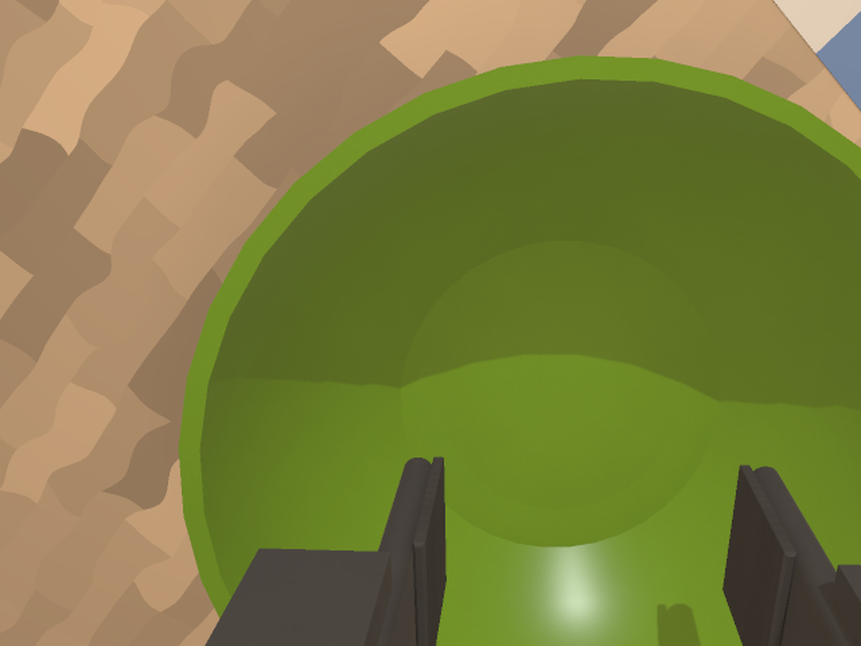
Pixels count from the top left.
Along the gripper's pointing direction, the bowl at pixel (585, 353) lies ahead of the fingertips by 1.7 inches.
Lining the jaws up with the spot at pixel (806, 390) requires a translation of 1.7 inches to the right and 0.3 inches up.
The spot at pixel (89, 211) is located 4.3 inches from the end effector's fingertips.
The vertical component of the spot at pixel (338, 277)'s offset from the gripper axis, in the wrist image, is 1.3 inches up.
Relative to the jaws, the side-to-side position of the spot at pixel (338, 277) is 1.6 inches to the left.
